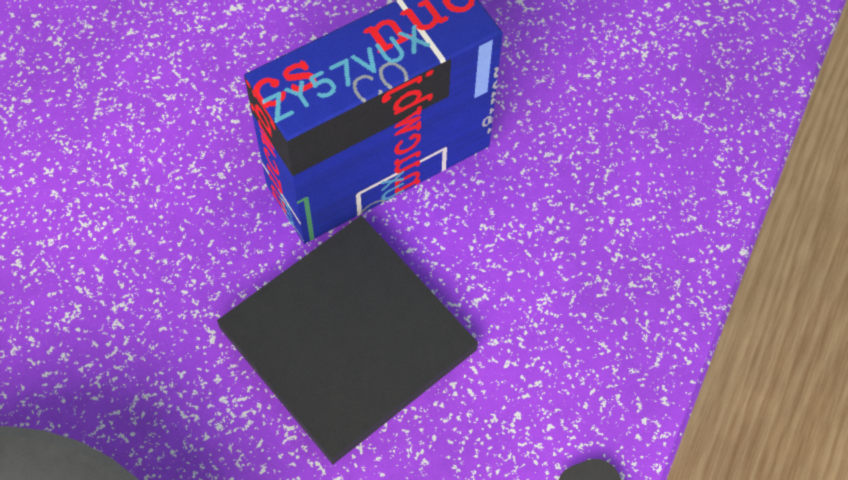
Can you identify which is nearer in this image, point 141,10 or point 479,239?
point 479,239

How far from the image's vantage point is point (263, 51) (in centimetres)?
50.0

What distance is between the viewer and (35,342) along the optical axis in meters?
0.445

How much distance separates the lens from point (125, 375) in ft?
1.443

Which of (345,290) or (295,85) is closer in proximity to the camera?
(295,85)

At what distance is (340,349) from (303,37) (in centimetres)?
13.6

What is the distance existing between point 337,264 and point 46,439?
11.8cm

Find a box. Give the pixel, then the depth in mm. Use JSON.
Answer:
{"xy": [374, 108], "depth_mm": 409}

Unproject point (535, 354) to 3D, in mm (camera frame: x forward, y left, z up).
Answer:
(445, -39, -40)

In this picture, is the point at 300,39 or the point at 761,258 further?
the point at 761,258

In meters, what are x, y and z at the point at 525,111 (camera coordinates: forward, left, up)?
(0.489, -0.039, 0.050)

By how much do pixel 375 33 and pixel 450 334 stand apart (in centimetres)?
10.7

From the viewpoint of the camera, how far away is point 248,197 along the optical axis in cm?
47.1

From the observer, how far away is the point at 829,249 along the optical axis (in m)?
1.149

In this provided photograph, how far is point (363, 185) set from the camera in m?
0.450

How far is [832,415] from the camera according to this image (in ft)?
3.543

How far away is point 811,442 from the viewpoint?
106.9 cm

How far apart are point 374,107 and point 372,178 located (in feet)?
0.150
